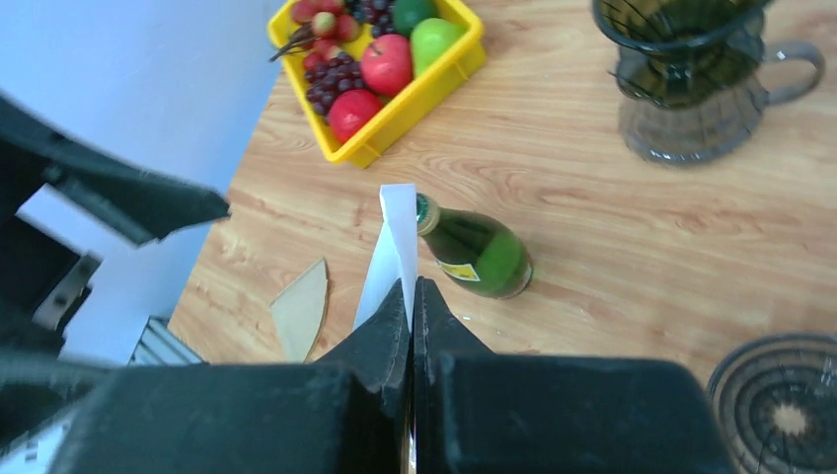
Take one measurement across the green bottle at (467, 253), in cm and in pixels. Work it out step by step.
True size: about 6.1 cm
Edge pixels: (457, 284), (481, 215)
Size in the image = sqrt((481 - 457)^2 + (284 - 215)^2) = 73 px
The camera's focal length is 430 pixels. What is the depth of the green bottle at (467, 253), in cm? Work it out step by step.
Distance = focal length * true size / size in the image = 430 * 6.1 / 73 = 35.9 cm
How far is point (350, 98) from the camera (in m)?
0.54
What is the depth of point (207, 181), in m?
0.77
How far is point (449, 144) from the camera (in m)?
0.52
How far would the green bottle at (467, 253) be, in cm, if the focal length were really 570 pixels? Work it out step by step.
Distance = focal length * true size / size in the image = 570 * 6.1 / 73 = 47.6 cm
